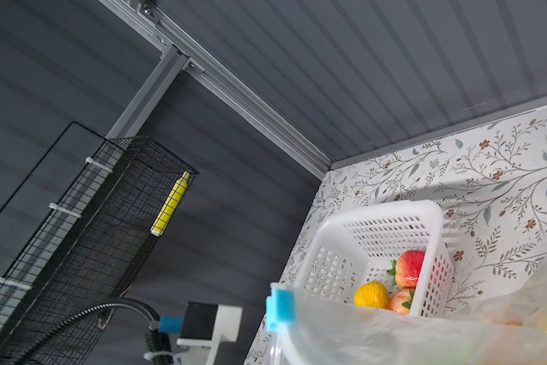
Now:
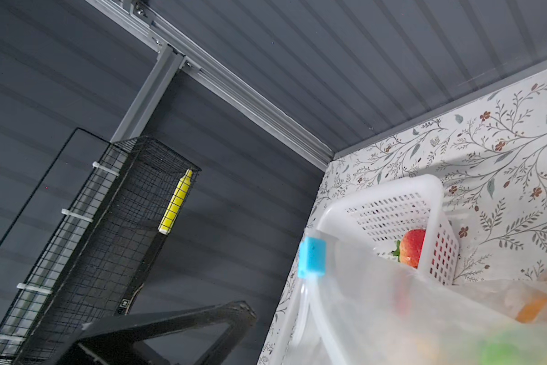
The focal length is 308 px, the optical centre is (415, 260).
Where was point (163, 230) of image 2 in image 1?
[155, 231]
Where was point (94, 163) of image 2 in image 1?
[88, 158]
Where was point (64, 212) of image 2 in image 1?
[52, 206]
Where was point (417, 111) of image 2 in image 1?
[418, 131]
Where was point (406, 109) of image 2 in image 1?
[407, 128]
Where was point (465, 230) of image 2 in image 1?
[461, 254]
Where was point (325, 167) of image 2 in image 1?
[322, 176]
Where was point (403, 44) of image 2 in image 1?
[409, 68]
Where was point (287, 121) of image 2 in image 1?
[287, 128]
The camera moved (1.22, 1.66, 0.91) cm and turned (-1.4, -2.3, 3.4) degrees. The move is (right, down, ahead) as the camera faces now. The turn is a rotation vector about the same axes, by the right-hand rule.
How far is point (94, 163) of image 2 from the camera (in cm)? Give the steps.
Match in image 1: (88, 158)
Lens distortion: small, but non-square pixels can throw off triangulation
Depth by eye ≈ 54.4 cm
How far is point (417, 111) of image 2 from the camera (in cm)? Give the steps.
Match in image 1: (418, 131)
Lens distortion: small, but non-square pixels can throw off triangulation
Depth by eye ≈ 65.8 cm
